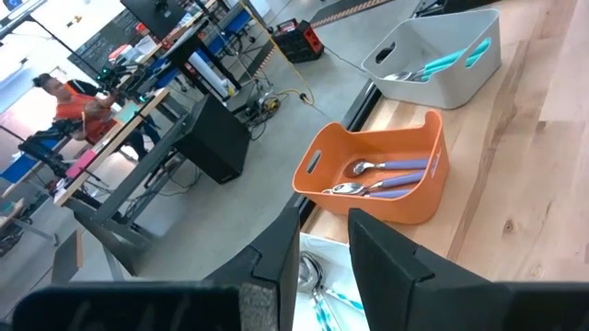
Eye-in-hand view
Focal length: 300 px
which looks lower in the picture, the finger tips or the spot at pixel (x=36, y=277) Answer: the spot at pixel (x=36, y=277)
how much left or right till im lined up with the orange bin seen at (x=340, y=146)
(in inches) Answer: 2.5 in right
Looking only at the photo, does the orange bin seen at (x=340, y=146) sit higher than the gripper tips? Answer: yes
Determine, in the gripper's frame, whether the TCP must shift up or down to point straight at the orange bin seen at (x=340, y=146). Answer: down
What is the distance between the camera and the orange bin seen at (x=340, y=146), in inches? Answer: 20.0 in
